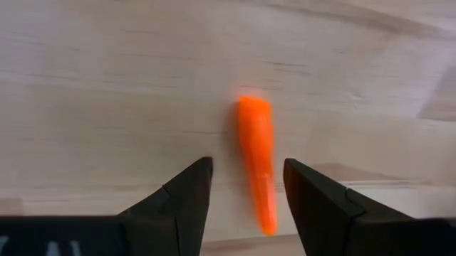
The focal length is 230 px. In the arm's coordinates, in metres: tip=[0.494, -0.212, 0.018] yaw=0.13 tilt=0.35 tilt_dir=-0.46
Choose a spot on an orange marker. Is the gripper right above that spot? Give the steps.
Orange marker: at (258, 160)
Spot straight below the gripper: (250, 170)
Gap right in the picture ≈ 0.002 m
Gap up in the picture ≈ 0.007 m
Picture right, in the arm's axes = (cos(yaw), sin(yaw)) = (cos(0.13), sin(0.13)) = (0.992, 0.130)
Picture up, in the arm's axes = (-sin(yaw), cos(yaw)) = (-0.130, 0.992)
Move = gap right · picture right + gap up · picture up = 0.002 · (0.992, 0.130) + 0.007 · (-0.130, 0.992) = (0.001, 0.007) m
Goal = tip + move = (0.494, -0.212) + (0.001, 0.007) = (0.495, -0.205) m
Distance to move = √(0.001² + 0.007²) = 0.007 m
Lined up (within 0.02 m)? 0.007 < 0.02, so yes
